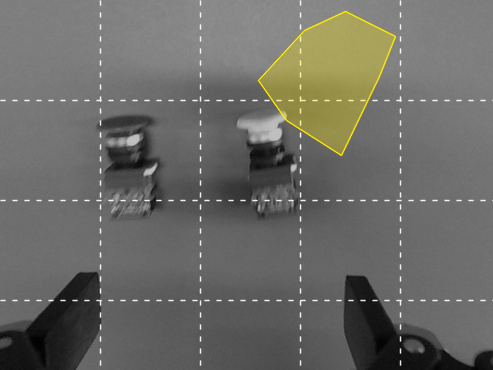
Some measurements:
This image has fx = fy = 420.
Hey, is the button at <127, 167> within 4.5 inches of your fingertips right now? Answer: No.
